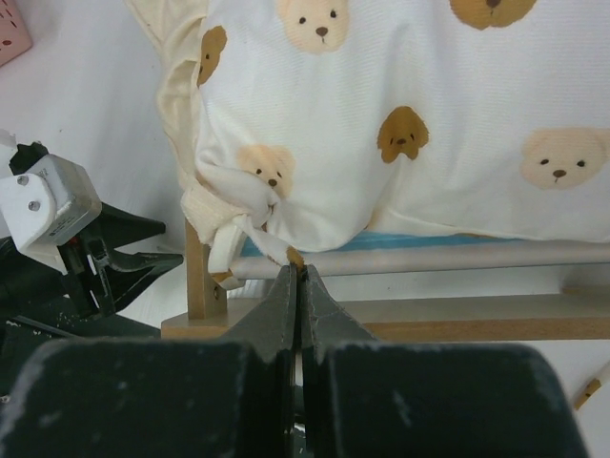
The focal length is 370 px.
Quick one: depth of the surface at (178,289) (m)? roughly 0.385 m
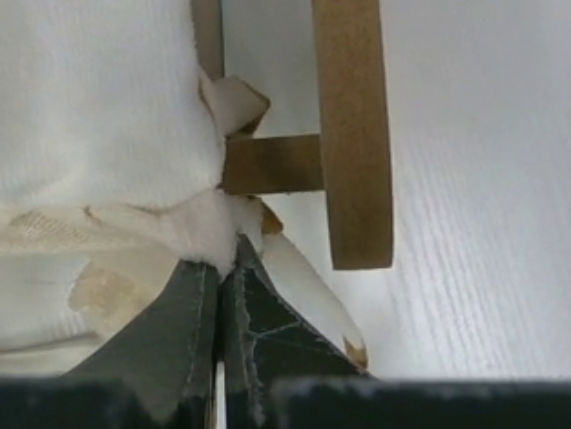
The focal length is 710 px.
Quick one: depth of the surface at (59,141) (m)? roughly 0.140 m
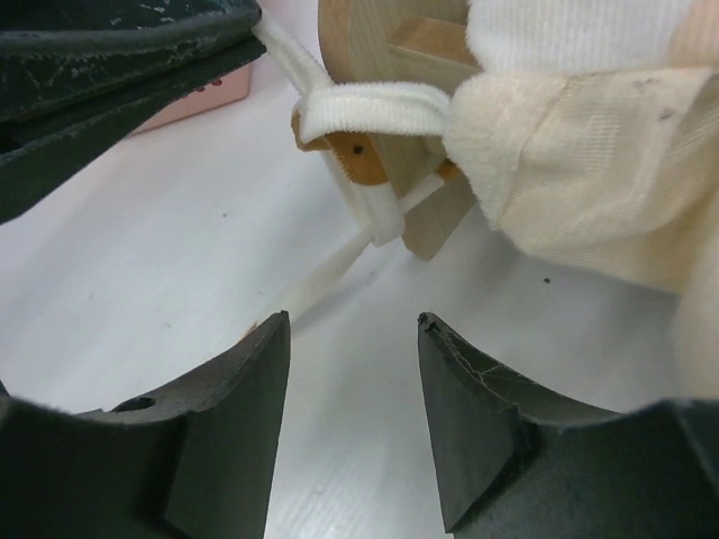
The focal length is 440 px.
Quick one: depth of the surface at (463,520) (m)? roughly 0.087 m
